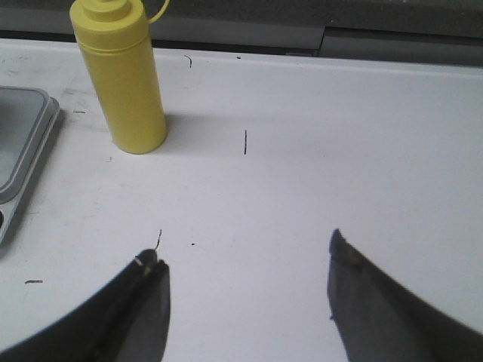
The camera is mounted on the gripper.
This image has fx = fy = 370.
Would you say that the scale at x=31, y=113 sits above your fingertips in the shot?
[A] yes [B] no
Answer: [A] yes
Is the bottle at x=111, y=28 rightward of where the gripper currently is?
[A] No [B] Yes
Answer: [A] No
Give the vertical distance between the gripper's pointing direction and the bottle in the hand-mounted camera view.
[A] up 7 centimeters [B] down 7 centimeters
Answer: [A] up 7 centimeters
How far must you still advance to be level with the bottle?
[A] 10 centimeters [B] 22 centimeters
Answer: [B] 22 centimeters
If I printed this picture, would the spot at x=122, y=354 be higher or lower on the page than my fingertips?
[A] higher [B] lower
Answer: [B] lower
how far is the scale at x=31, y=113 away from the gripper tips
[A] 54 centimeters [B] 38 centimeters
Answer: [B] 38 centimeters
